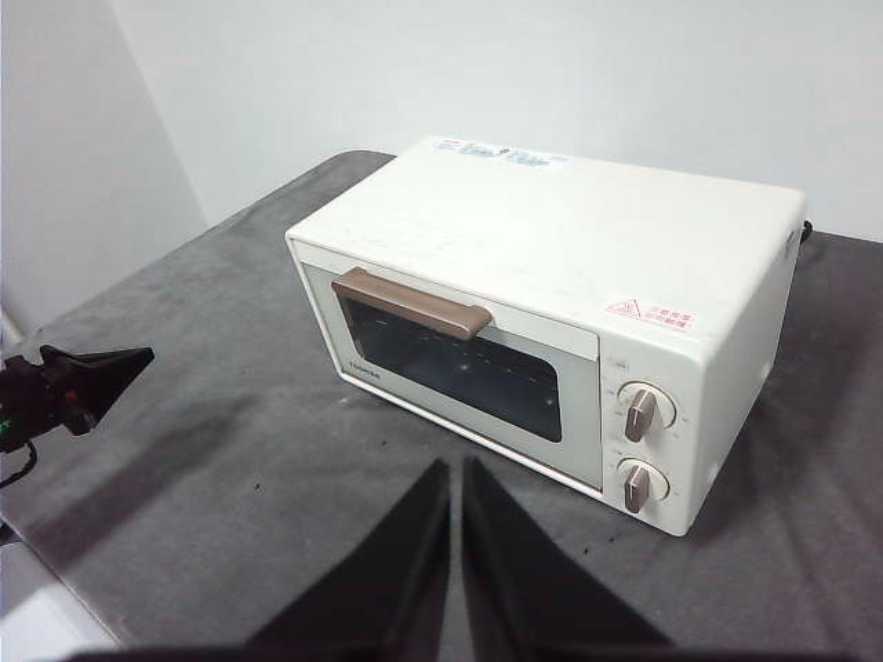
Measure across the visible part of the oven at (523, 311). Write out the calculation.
Real size ~ 27.1 cm
Edge pixels: (464, 436), (596, 160)
Apparent size = sqrt((596 - 464)**2 + (436 - 160)**2) = 306 px
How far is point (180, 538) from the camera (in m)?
0.55
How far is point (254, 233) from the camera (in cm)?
97.9
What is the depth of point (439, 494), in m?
0.10
